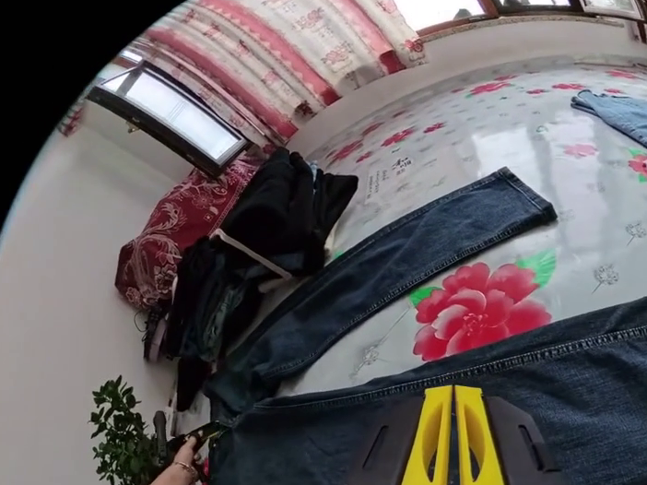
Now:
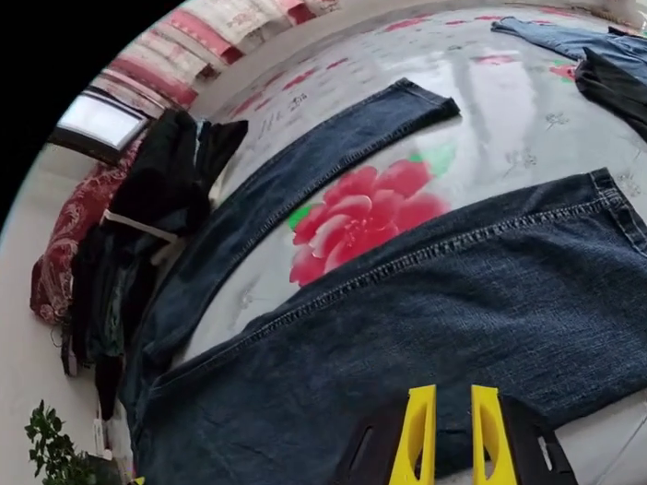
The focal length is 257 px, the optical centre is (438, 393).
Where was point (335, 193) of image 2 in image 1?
[453, 282]
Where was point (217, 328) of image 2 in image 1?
[337, 373]
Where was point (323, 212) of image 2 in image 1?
[444, 298]
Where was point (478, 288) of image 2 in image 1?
[567, 391]
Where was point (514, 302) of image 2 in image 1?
[592, 405]
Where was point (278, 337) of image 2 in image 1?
[403, 398]
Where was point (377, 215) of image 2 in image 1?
[491, 313]
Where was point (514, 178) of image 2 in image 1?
[600, 295]
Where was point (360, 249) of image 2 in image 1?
[477, 341]
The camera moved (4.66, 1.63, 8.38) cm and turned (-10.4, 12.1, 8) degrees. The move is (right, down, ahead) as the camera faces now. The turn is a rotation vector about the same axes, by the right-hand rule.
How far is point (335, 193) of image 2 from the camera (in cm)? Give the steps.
Same point in image 1: (453, 282)
Lens distortion: too large to triangulate
Depth by eye ≈ 24.4 cm
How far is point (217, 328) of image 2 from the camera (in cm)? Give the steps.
Same point in image 1: (337, 373)
Lens distortion: too large to triangulate
Depth by eye ≈ 27.8 cm
